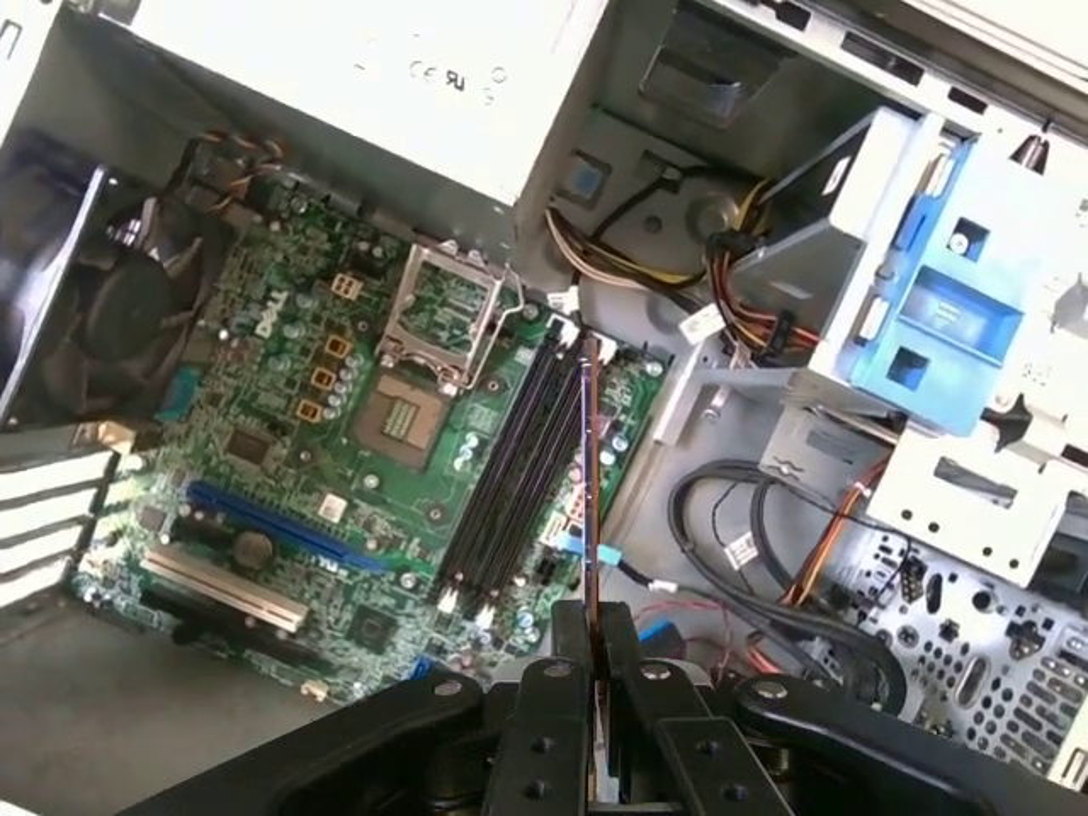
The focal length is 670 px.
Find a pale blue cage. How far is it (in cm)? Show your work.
Location: (952, 289)
Opposite edges: (904, 408), (1007, 157)
Apparent span = sqrt((1007 - 904)^2 + (408 - 157)^2) = 271 px
Real span ≈ 8.2 cm
Distance from the camera = focal length * real span / apparent span = 670 * 8.2 / 271 = 20.3 cm
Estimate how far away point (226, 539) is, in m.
0.354
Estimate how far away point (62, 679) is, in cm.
30.3
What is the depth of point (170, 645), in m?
0.358
